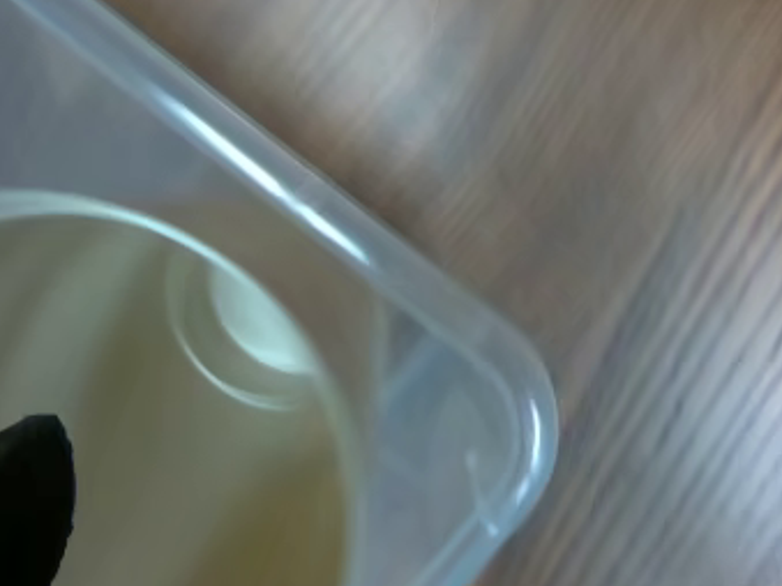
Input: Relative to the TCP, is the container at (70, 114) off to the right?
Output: No.
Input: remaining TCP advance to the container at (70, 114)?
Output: 19.2 centimetres.
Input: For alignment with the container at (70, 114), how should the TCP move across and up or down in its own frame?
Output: Left 14.0 centimetres; down 2.5 centimetres.
